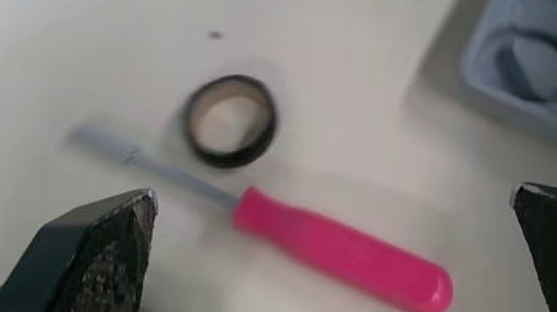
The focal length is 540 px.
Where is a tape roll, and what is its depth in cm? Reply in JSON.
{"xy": [231, 88], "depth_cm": 23.6}
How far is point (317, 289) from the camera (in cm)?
19.7
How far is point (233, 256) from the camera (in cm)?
20.4
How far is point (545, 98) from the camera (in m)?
0.216
